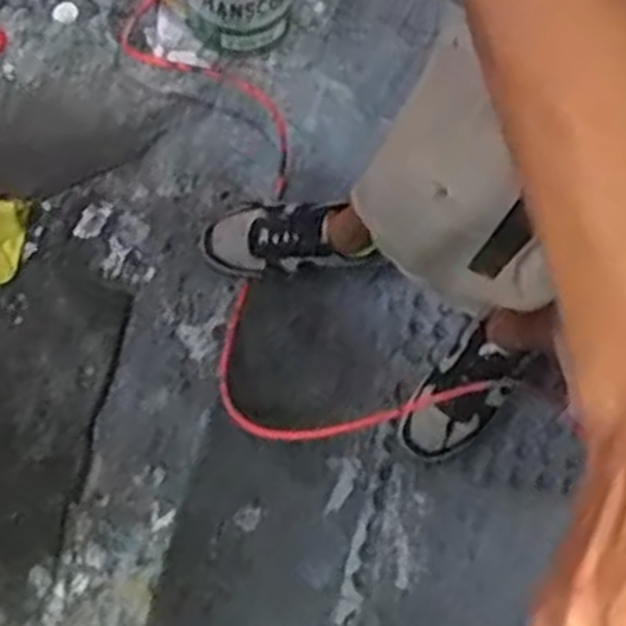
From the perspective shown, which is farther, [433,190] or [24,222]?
[24,222]

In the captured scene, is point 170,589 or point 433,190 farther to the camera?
point 170,589

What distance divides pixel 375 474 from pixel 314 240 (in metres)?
0.322

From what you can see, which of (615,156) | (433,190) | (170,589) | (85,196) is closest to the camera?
(615,156)

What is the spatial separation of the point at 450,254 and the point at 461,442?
503mm

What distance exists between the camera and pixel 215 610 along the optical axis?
4.015 ft

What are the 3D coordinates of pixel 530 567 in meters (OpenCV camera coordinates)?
(0.280, 0.325, 1.214)

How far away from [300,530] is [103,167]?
1.929 feet

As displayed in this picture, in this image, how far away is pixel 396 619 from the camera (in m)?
1.221

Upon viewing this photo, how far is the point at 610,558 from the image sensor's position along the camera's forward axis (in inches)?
11.27

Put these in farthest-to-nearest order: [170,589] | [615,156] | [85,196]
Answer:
[85,196]
[170,589]
[615,156]

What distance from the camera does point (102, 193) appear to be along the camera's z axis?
1.344m

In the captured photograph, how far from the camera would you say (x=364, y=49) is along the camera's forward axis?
1.368 metres

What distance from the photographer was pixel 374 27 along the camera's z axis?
1378mm

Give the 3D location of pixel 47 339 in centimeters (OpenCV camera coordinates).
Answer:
(-36.7, 3.5, 129.4)

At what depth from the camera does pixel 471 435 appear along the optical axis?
4.055 feet

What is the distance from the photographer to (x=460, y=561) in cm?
123.4

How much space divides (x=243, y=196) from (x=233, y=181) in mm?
29

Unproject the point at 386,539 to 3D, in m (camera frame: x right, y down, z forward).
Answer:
(0.097, 0.296, 1.242)

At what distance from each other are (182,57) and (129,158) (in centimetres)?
17.3

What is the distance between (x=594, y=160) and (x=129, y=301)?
103.0 cm

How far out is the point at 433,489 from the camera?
125.4 cm

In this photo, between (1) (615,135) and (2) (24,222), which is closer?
(1) (615,135)
